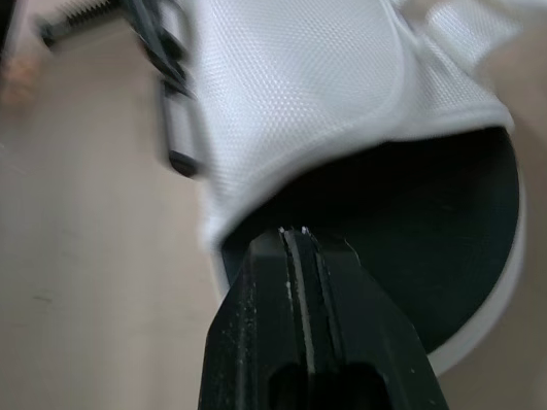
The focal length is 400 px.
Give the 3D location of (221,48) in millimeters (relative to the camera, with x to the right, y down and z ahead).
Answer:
(-17, -51, 132)

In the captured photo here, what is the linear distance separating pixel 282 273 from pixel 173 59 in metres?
0.107

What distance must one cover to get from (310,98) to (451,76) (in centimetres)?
5.5

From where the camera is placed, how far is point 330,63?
11.5 centimetres

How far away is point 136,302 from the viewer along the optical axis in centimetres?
16.5

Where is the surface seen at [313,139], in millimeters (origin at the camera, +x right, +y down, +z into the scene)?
(10, -16, 102)

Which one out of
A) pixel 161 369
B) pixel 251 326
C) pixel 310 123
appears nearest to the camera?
pixel 251 326

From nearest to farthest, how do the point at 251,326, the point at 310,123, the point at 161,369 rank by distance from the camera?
the point at 251,326, the point at 310,123, the point at 161,369

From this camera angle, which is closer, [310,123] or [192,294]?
[310,123]

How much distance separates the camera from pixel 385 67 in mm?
117

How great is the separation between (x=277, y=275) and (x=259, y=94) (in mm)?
61

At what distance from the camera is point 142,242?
0.184 metres

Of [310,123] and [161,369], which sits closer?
[310,123]

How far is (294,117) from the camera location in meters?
0.104

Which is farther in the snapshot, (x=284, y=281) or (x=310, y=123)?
(x=310, y=123)

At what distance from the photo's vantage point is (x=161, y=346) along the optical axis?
150 mm

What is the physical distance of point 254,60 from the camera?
0.119 metres

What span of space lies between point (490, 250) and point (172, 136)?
9.6cm

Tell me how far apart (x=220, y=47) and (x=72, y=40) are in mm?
268

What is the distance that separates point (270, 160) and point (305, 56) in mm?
35

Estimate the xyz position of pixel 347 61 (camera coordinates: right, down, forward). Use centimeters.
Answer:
(2.1, -4.1, 11.6)

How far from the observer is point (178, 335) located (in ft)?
0.498

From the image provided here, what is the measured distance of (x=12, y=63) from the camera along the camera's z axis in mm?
328
